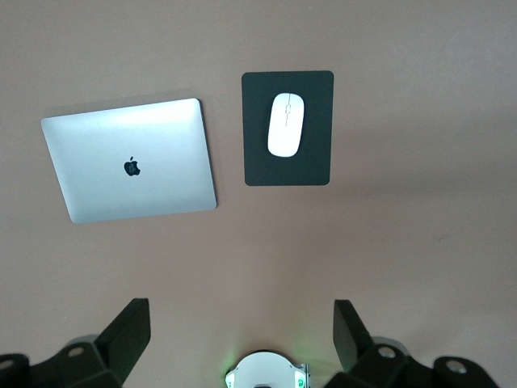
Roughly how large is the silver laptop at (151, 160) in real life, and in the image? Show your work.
Real size ~ 30.5 cm
Opposite edges: (57, 173), (208, 153)
Size in the image = sqrt((208 - 57)**2 + (173 - 153)**2) = 152 px
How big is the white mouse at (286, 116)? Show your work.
Real size ~ 11.2 cm
Opposite edges: (281, 156), (290, 92)
Size in the image = sqrt((290 - 281)**2 + (156 - 92)**2) = 65 px
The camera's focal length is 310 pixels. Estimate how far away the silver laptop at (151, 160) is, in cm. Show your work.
Distance = focal length * real size / size in the image = 310 * 30.5 / 152 = 62.2 cm
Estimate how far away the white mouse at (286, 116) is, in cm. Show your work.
Distance = focal length * real size / size in the image = 310 * 11.2 / 65 = 53.4 cm
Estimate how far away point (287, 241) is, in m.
0.648
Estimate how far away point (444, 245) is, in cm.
64.3
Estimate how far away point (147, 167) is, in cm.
60.1
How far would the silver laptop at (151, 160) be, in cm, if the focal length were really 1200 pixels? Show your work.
Distance = focal length * real size / size in the image = 1200 * 30.5 / 152 = 240.8 cm
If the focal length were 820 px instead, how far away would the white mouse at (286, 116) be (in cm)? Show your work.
Distance = focal length * real size / size in the image = 820 * 11.2 / 65 = 141.3 cm
